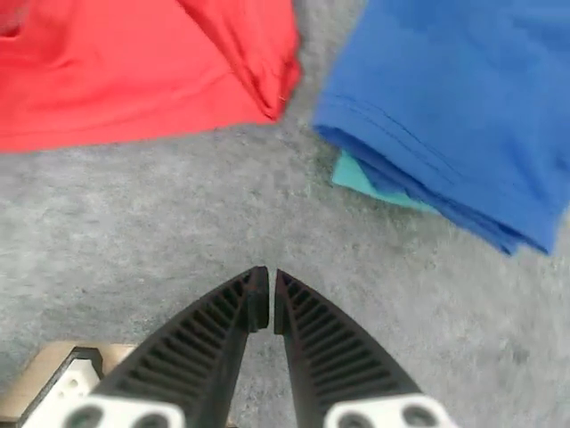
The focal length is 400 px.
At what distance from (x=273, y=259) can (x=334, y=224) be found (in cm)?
4.6

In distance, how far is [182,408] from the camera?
0.254ft

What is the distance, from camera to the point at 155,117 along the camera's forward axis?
0.771 feet

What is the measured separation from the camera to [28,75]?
0.22 meters

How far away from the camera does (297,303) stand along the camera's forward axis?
0.12 metres

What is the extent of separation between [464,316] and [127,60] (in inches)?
10.84

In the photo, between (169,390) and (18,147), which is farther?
(18,147)

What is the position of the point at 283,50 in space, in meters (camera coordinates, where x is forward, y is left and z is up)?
(0.228, 0.005, 0.093)

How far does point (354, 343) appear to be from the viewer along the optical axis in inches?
3.78

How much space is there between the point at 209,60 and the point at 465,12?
0.459ft

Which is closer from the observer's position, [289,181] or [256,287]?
[256,287]

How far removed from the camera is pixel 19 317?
23.7 cm

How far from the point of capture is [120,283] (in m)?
0.24

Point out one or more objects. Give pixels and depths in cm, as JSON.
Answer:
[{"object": "blue shirt", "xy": [454, 99], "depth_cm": 21.4}, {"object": "red shirt", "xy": [134, 80], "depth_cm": 22.5}]

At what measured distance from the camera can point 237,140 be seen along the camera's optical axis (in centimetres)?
24.5

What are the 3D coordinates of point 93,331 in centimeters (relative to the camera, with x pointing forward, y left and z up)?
(24.6, 12.2, -7.1)

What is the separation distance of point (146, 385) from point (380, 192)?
182mm

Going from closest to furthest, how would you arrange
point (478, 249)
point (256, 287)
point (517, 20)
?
point (256, 287), point (517, 20), point (478, 249)
